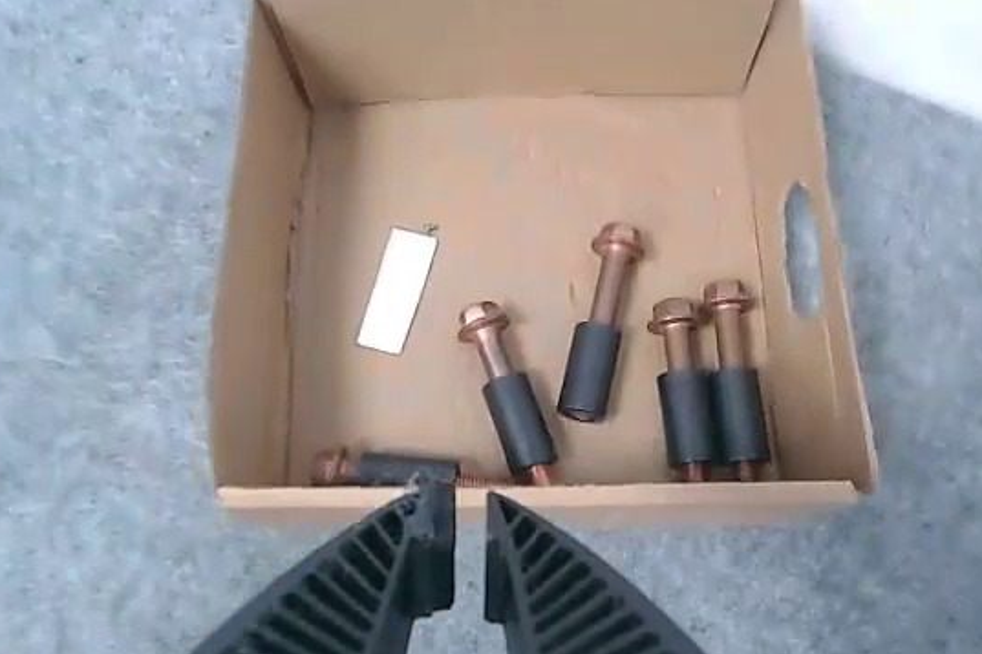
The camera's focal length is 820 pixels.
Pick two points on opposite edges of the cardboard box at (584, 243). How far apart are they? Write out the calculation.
True size ~ 19.7 cm
Endpoints: (226, 249), (837, 239)
Apparent size = sqrt((837 - 226)**2 + (249 - 239)**2) = 611 px
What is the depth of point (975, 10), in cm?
30.6
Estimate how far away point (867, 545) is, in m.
0.296
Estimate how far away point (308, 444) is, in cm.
30.6
